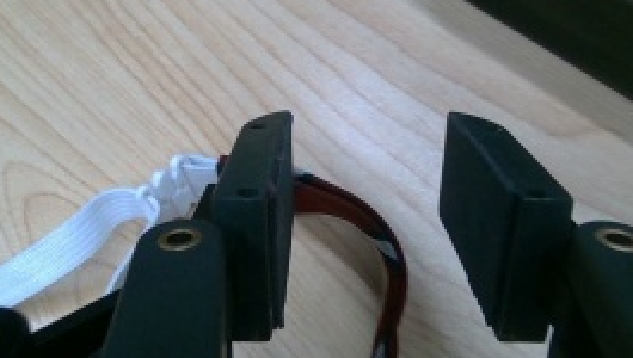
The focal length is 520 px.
measured depth of the surface at column 595, row 313 (cm): 6.2
the surface at column 134, row 113 distance to camera (cm): 16.2
camera proximity the surface at column 440, row 149 vs the surface at column 490, row 218: surface at column 490, row 218
direct distance the surface at column 443, row 32–the surface at column 595, row 313 (cm): 11.9
the surface at column 304, row 352 z distance from camera (cm): 12.7
the surface at column 349, row 299 camera range (cm): 13.1
the surface at column 443, row 32 z-depth (cm): 16.2
the surface at column 304, row 352 to the surface at column 490, row 218 dist (cm): 6.6
